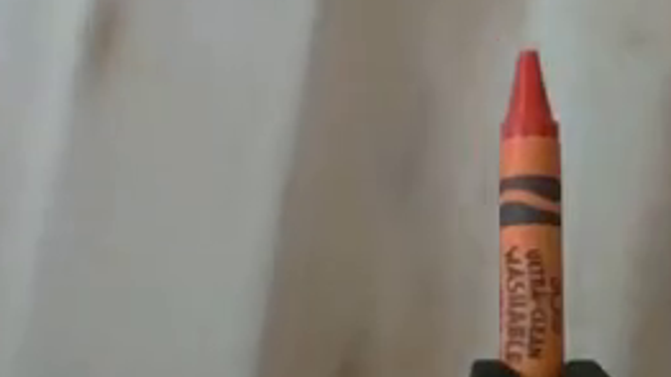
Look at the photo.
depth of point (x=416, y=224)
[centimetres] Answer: Approximately 16.1 cm
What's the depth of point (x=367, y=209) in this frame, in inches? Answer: Approximately 6.4 in
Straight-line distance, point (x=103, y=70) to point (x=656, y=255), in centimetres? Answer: Approximately 11.4 cm
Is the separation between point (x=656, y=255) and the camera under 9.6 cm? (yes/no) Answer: No
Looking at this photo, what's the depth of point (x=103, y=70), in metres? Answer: Approximately 0.172 m
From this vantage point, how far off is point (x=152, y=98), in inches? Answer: Approximately 6.7 in
